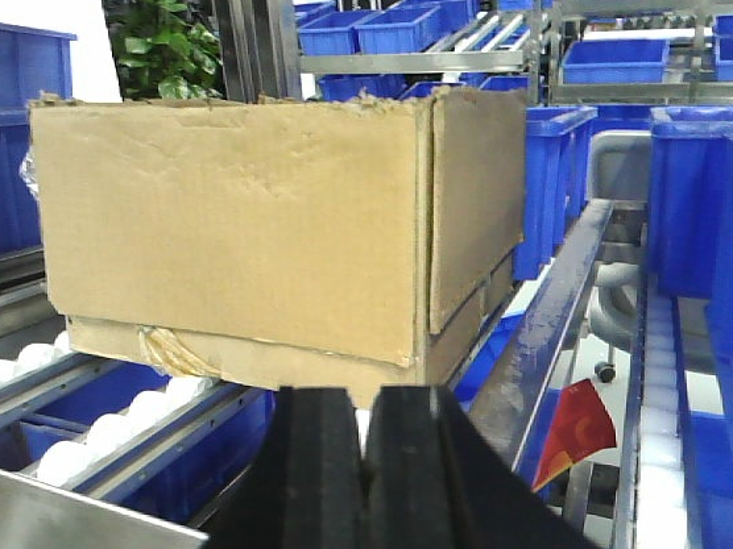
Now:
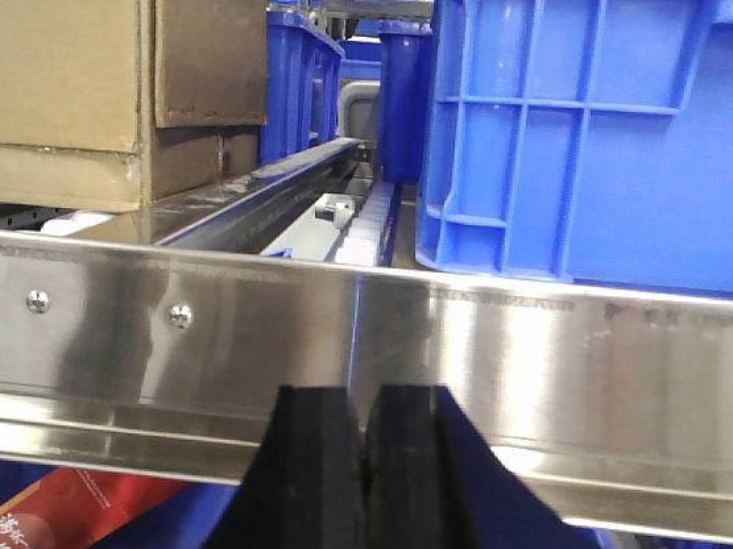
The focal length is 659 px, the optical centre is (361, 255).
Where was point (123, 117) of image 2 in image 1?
[400, 331]
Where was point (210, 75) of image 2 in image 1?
[476, 242]
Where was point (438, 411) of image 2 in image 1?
on the gripper
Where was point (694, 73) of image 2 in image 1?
out of view
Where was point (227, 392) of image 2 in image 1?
out of view
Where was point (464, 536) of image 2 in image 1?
on the gripper
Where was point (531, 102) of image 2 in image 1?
out of view
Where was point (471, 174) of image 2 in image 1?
out of view
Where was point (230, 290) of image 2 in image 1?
out of view
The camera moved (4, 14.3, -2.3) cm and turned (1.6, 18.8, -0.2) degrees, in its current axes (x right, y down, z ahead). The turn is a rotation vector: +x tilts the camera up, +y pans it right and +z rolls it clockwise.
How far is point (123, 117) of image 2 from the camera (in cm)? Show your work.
Same point in image 1: (400, 331)
Lens distortion: small
With the camera's turn undone = (400, 331) rotated by (-1.6, -18.8, 0.2) degrees = (179, 353)
Parallax in y = 353 − 117 = 236 px
Pixels from centre = 353 − 255 = 98 px
Depth = (focal length × move down − pixels from centre × move ahead) ÷ parallax = (659 × 14.3 − 98 × (-2.3)) ÷ 236 = (9423.7 − (-225.4)) ÷ 236 = 9649.1 ÷ 236 = 40.9 cm
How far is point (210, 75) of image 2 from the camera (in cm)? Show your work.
Same point in image 1: (476, 242)
Lens distortion: small
With the camera's turn undone = (476, 242) rotated by (-1.6, -18.8, 0.2) degrees = (258, 261)
Parallax in y = 261 − 75 = 186 px
Pixels from centre = 261 − 255 = 6 px
Depth = (focal length × move down − pixels from centre × move ahead) ÷ parallax = (659 × 14.3 − 6 × (-2.3)) ÷ 186 = (9423.7 − (-13.8)) ÷ 186 = 9437.5 ÷ 186 = 50.7 cm
